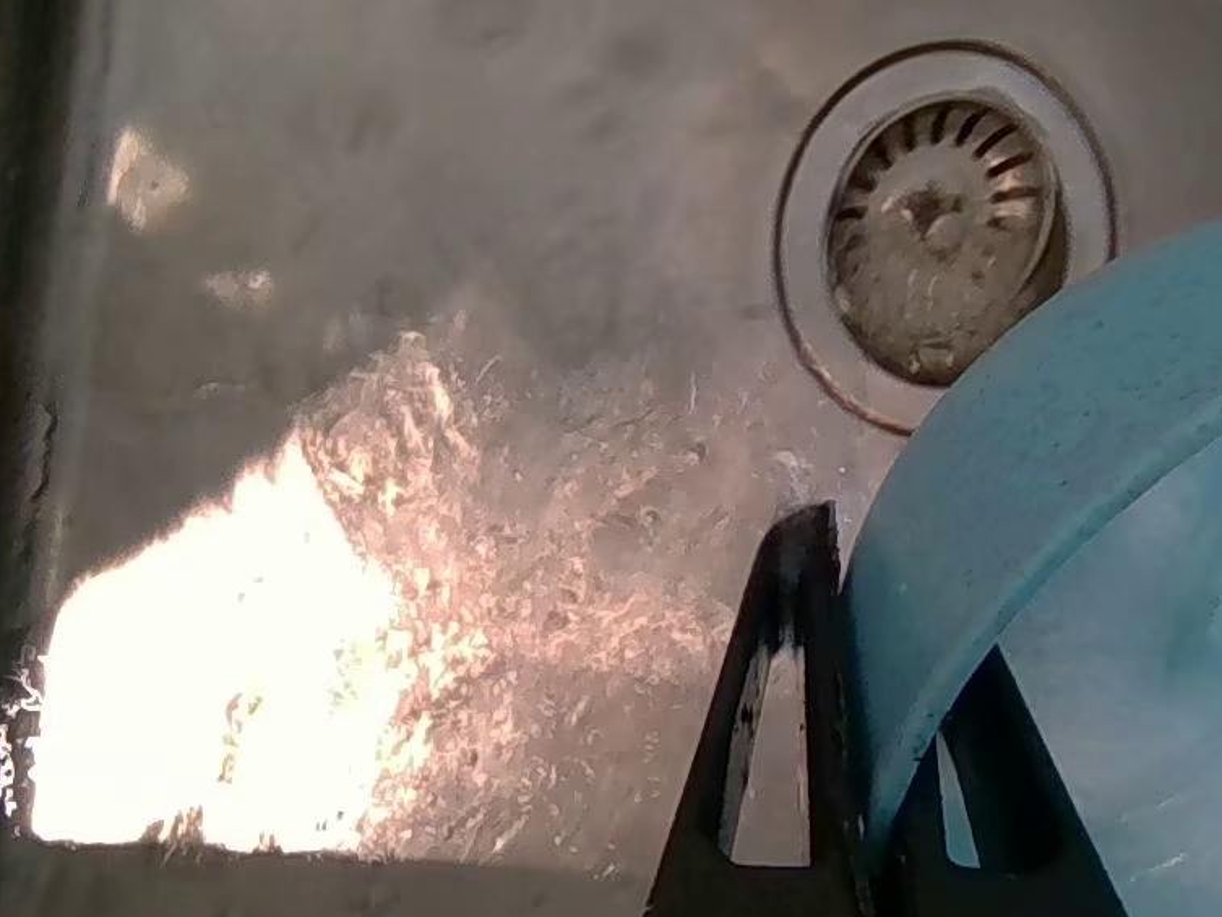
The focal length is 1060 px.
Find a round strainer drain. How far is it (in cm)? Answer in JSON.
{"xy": [943, 219], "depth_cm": 33.2}
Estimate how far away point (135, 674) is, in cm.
28.5
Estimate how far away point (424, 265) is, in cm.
28.7
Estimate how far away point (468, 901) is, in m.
0.325
